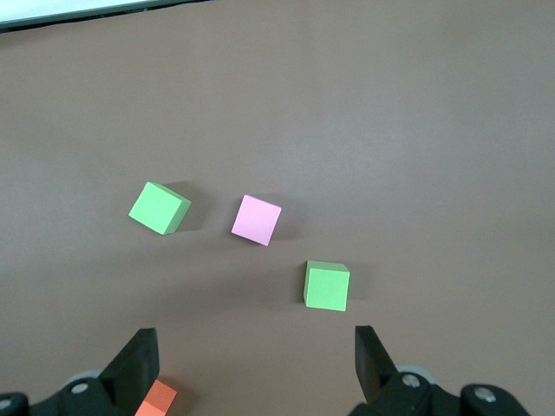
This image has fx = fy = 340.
1. Which way should the wrist shift in the image, left or right, to go from hovering above the pink block @ <257, 216> to hovering above the green block @ <160, 208>? Answer in JSON.
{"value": "left"}
2. Someone faces the lens and wants the pink block @ <257, 216>. Starting from the green block @ <160, 208>, which way should they reach, their left or right? Answer in JSON.
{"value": "left"}
